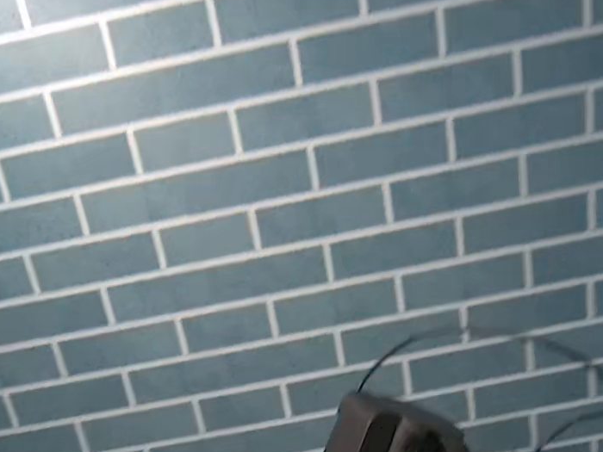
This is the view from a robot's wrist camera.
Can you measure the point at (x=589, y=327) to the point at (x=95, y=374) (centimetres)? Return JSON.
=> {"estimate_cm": 50.6}
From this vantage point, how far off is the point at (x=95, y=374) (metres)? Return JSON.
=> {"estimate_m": 0.580}
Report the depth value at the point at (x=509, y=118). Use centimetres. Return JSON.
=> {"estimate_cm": 55.5}
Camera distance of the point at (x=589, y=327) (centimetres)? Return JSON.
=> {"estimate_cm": 57.8}
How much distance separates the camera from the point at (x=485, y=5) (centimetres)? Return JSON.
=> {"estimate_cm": 54.5}
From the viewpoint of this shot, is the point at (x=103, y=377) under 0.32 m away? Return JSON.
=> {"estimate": false}
